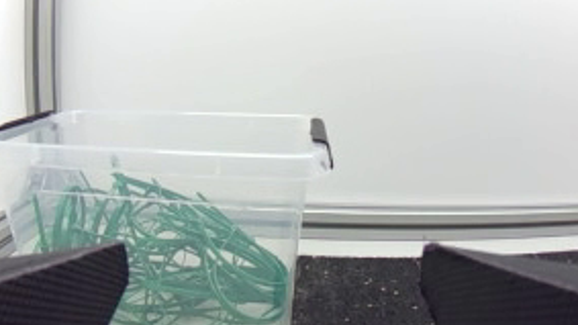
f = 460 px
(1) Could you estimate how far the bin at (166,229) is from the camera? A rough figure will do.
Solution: About 32 cm from the camera.
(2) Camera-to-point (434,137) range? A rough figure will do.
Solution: I'd say 62 cm.
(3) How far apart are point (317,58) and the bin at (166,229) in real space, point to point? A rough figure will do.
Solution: It comes to 36 cm.
